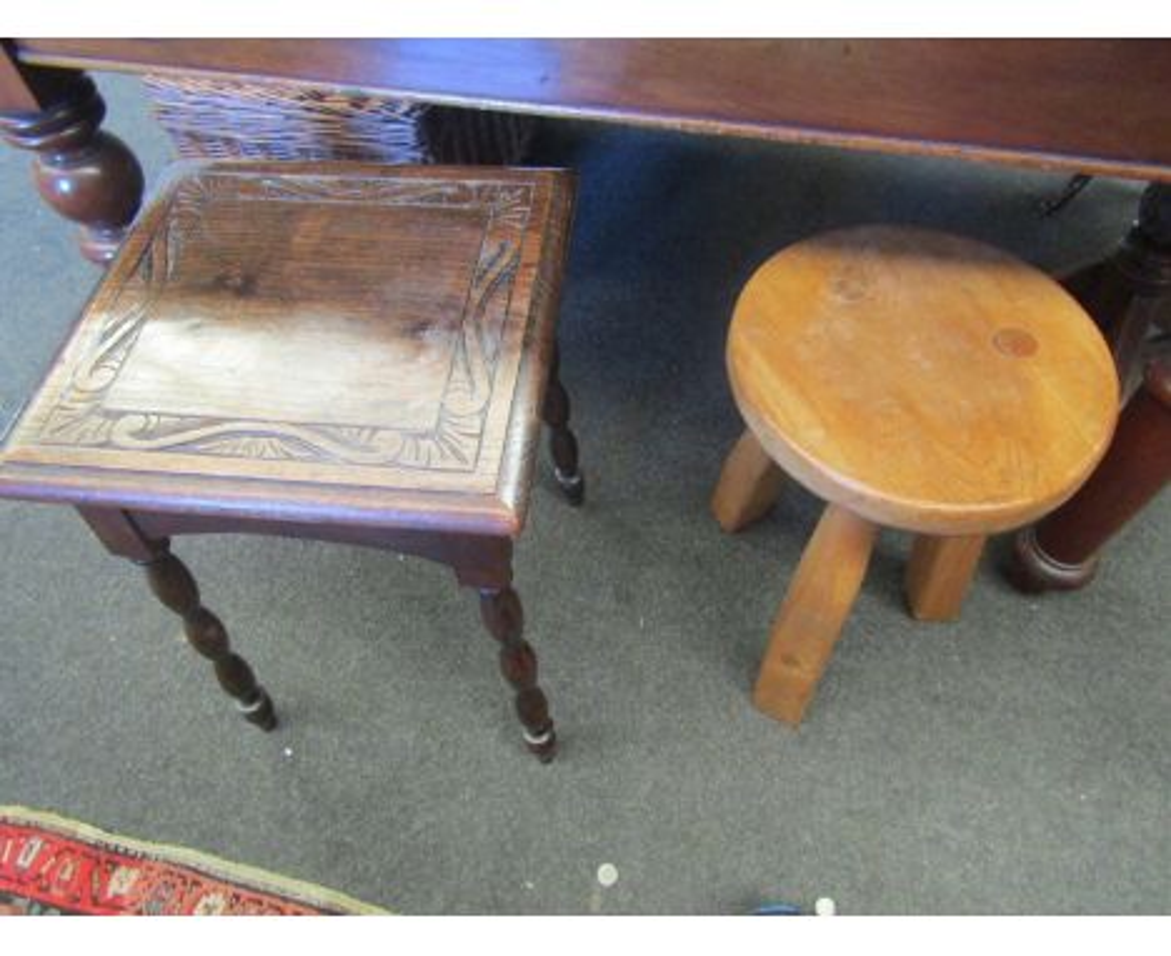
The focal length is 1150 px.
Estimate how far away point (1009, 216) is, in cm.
153.2
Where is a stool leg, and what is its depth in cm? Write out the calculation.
Location: (814, 614)
Endpoints: (774, 717), (851, 511)
Apparent size = sqrt((851 - 774)**2 + (717 - 511)**2) = 220 px
Actual size ~ 18.2 cm
Depth = focal length * actual size / apparent size = 1150 * 18.2 / 220 = 95.1 cm
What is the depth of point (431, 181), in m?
0.92
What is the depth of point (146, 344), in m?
0.83
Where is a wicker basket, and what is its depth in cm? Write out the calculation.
Location: (329, 126)
Endpoints: (158, 111), (529, 141)
Apparent size = sqrt((529 - 158)**2 + (141 - 111)**2) = 372 px
Actual size ~ 36.7 cm
Depth = focal length * actual size / apparent size = 1150 * 36.7 / 372 = 113.5 cm
